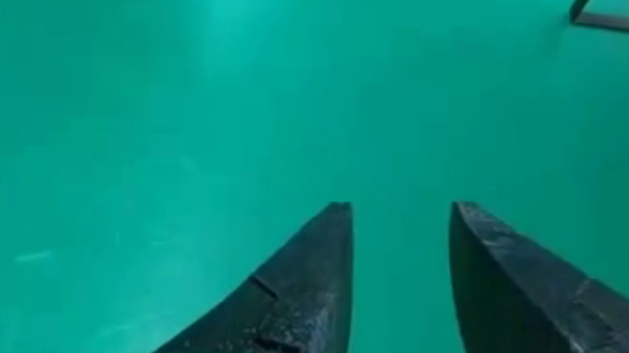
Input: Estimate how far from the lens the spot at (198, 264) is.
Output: 29.9 cm.
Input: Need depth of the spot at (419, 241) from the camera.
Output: 31.2 cm.
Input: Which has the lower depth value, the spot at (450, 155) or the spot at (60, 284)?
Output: The spot at (60, 284).
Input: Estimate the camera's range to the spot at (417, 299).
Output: 29.9 cm.
